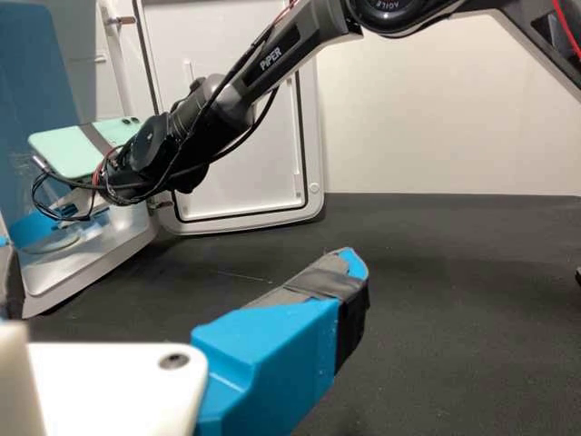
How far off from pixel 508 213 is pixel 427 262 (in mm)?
220

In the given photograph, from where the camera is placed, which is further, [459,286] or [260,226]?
[260,226]

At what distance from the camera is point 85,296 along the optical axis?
1.644ft

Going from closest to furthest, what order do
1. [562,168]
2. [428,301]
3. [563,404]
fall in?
1. [563,404]
2. [428,301]
3. [562,168]

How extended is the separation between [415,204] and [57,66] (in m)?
0.589

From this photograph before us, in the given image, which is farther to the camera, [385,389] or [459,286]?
[459,286]

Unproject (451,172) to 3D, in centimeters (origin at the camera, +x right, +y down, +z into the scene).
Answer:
(29.0, -8.4, 72.6)

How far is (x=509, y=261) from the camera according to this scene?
0.495 meters

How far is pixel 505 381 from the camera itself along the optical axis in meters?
0.322

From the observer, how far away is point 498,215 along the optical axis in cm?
62.8

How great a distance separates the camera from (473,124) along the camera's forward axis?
68.8 centimetres

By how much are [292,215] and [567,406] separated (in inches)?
16.80

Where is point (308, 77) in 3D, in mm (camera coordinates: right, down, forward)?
(29, -204, 587)

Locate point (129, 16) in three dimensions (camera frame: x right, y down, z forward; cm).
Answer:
(-21.1, -26.9, 54.6)

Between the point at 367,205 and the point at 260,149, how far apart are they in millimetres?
222

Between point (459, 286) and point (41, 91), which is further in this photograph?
point (41, 91)

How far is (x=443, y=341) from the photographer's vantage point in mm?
370

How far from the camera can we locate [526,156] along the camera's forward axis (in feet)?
2.251

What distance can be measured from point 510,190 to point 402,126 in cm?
21.6

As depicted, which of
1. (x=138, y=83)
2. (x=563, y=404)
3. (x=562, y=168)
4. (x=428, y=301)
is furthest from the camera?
(x=562, y=168)

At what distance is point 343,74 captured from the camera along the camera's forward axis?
715 millimetres

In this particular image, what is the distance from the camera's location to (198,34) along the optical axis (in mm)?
563

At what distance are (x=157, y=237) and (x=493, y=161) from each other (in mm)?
579
